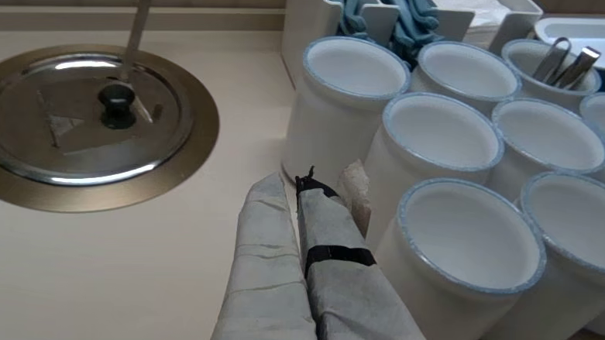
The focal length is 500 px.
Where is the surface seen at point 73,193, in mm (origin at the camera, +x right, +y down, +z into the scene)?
(-240, 24, 504)

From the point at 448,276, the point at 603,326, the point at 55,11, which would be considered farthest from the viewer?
the point at 55,11

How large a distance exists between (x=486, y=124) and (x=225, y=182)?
0.893 ft

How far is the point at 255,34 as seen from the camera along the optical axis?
0.796 metres

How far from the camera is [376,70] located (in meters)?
0.507

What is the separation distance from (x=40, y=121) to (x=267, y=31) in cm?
38.3

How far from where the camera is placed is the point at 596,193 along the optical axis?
1.375 ft

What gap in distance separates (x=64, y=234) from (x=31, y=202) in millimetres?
56

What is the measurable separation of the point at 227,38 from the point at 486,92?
408 mm

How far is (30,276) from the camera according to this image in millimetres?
426

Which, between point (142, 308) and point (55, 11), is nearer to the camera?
point (142, 308)

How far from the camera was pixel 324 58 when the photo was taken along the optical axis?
1.664 ft

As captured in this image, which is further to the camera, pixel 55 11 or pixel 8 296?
pixel 55 11

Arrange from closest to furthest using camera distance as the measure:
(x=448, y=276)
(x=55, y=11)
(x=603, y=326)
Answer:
1. (x=448, y=276)
2. (x=603, y=326)
3. (x=55, y=11)

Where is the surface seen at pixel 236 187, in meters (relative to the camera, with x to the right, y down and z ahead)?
(-0.075, 0.020, 0.557)

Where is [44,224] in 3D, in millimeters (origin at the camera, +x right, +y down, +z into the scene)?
(-255, 54, 469)

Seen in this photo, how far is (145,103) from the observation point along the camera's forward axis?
0.626m

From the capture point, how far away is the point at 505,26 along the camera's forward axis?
0.650 meters

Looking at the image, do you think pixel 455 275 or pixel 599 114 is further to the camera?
pixel 599 114

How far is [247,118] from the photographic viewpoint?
0.646m

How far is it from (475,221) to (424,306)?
0.077m

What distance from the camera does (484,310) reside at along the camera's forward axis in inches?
13.45

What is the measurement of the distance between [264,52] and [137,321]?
0.472 metres
